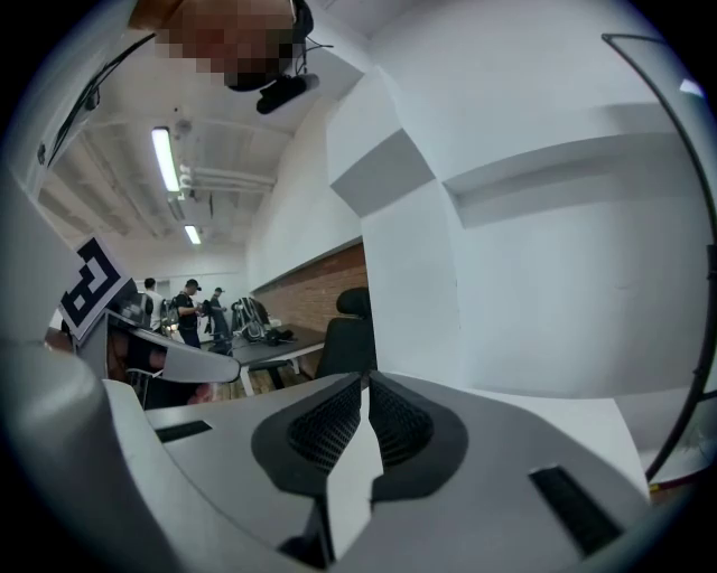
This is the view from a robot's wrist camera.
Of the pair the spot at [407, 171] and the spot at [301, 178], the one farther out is the spot at [301, 178].
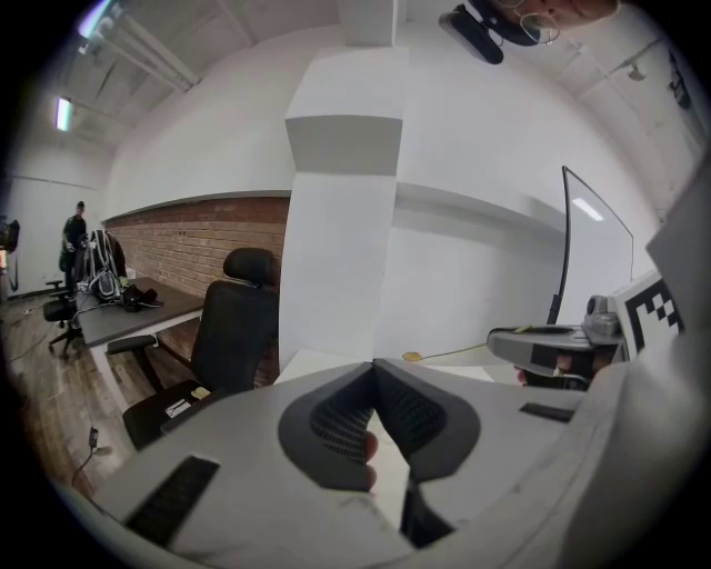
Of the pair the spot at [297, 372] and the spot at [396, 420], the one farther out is the spot at [297, 372].
